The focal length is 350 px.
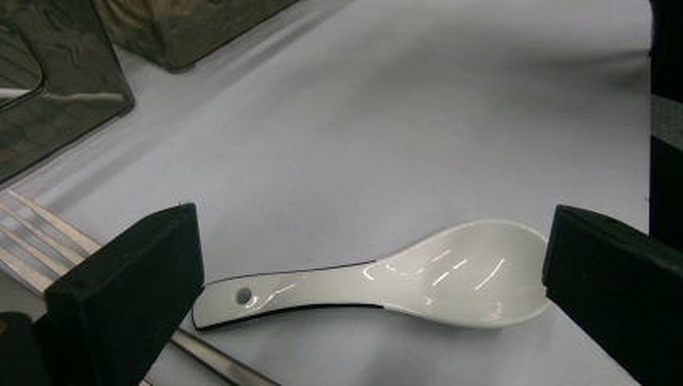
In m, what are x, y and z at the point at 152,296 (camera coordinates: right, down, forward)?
(-0.036, 0.020, 0.066)

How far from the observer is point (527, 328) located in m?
0.137

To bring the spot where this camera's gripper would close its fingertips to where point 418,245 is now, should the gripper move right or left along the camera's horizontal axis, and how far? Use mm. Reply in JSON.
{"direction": "right", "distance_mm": 22}

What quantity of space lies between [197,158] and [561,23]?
325 millimetres

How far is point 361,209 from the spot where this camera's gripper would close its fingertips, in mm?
52

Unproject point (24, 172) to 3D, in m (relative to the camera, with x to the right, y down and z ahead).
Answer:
(-0.145, -0.009, 0.158)

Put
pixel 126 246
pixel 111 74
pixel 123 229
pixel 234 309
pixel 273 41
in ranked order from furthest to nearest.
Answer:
pixel 273 41 > pixel 111 74 > pixel 123 229 > pixel 234 309 > pixel 126 246

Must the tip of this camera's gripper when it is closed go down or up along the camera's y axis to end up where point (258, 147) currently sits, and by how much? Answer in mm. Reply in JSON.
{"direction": "up", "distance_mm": 32}

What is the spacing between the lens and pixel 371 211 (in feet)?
0.543

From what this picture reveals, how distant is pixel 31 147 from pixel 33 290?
0.222 ft

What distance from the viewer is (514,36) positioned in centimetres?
28.4

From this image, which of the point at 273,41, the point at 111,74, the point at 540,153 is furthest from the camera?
the point at 273,41

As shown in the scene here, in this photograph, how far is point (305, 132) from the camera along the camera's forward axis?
0.194 metres

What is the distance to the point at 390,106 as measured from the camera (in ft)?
0.701

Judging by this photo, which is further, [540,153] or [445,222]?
[540,153]

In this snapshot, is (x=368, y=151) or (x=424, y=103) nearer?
(x=368, y=151)

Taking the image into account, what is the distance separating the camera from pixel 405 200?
0.171m

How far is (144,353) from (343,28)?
259 mm

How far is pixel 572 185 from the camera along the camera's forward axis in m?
0.187

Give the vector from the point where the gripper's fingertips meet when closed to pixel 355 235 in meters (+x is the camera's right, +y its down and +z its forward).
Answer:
(-0.004, 0.012, 0.043)

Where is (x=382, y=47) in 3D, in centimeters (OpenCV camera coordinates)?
(3.0, -10.7, 25.5)

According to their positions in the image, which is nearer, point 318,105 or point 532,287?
point 532,287

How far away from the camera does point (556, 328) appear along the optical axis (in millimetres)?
138

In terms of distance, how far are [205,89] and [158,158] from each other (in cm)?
5.8

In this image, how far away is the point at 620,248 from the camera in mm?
67

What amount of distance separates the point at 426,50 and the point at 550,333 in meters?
0.202

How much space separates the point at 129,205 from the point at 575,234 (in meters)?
0.167
